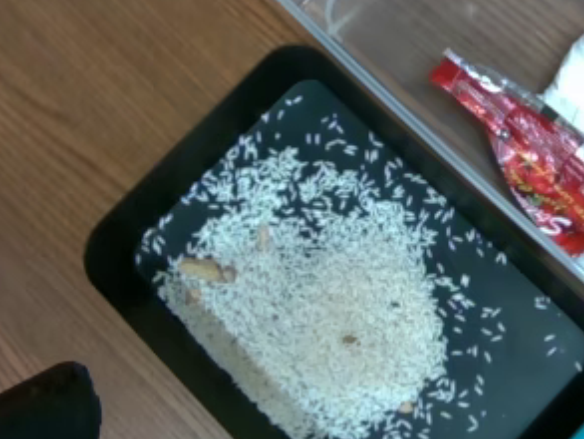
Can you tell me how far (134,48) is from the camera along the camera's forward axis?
0.456 meters

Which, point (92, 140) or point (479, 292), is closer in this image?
point (479, 292)

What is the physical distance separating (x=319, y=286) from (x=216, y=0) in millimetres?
204

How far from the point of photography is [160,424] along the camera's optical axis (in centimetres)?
42.9

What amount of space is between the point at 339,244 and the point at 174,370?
0.404 feet

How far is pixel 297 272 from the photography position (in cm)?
41.1

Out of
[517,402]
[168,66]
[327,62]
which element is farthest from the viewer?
[168,66]

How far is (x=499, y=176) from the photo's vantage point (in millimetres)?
374

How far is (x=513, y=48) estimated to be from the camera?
392 mm

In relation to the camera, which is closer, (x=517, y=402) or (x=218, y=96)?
(x=517, y=402)

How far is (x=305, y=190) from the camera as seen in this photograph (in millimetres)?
415

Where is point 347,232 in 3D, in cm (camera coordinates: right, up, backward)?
(3.6, -0.8, -40.6)

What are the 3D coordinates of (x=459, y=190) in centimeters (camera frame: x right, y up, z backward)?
(10.3, 1.7, -38.7)

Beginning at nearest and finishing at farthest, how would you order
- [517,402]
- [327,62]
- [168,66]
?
1. [517,402]
2. [327,62]
3. [168,66]

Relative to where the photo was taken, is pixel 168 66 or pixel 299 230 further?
pixel 168 66

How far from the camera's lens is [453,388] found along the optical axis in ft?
1.257

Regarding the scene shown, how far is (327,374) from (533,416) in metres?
0.125

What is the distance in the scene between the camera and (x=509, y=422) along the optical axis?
374mm

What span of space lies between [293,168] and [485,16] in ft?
0.518

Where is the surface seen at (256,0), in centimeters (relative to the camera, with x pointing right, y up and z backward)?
(-2.3, 14.7, -43.8)

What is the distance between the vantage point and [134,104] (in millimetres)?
452

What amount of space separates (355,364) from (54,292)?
0.658 feet

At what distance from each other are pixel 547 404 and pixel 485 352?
0.047m
